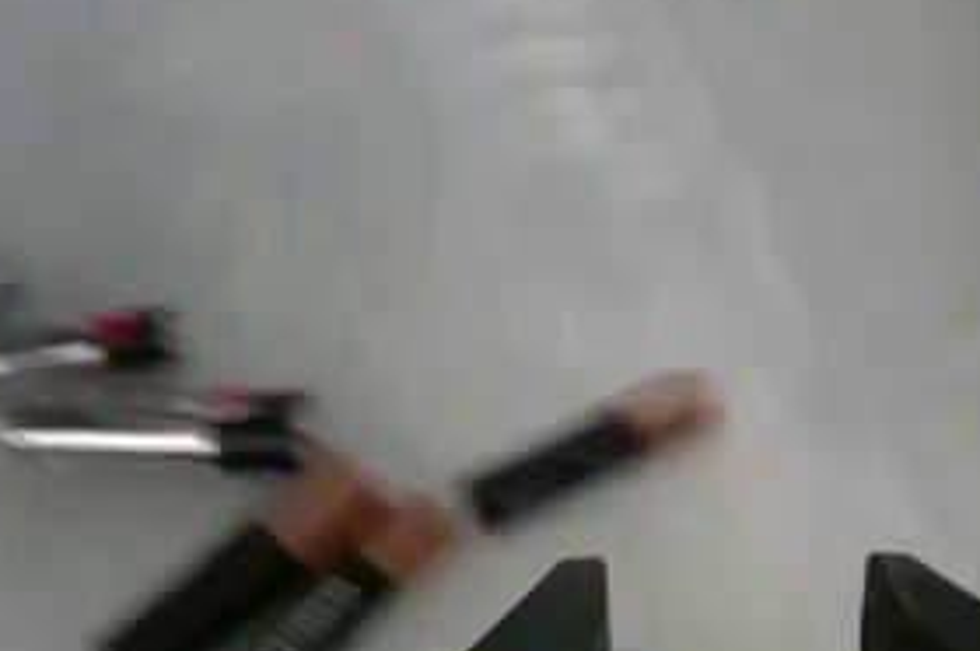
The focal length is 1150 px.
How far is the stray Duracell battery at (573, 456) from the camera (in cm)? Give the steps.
True size ≈ 4.2 cm
Endpoints: (474, 506), (709, 388)
Size in pixels = √((709 − 474)² + (506 − 388)²) = 263 px
Depth = focal length × true size / size in pixels = 1150 × 4.2 / 263 = 18.4 cm
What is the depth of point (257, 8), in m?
0.212
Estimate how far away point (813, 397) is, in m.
0.186
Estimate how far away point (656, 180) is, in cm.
19.9
